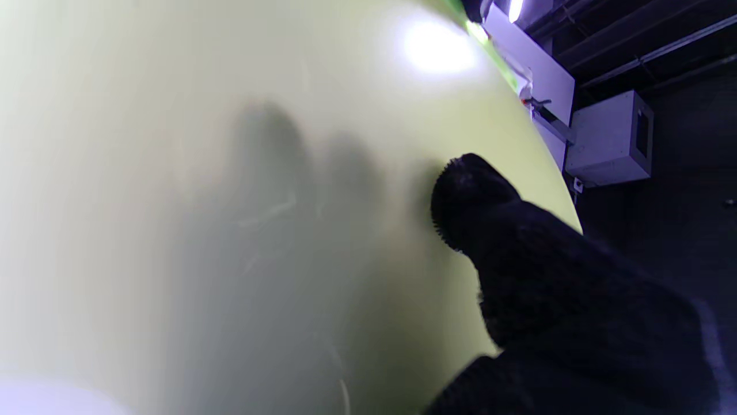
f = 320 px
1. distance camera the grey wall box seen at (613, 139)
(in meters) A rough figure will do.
2.08 meters
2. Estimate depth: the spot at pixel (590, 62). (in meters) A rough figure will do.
2.23 meters
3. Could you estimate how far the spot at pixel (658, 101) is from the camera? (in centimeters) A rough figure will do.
205 centimeters
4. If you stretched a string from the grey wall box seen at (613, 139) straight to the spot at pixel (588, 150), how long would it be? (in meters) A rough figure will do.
0.16 meters
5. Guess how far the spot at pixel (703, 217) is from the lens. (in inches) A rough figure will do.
67 inches
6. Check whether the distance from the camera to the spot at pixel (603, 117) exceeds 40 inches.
yep
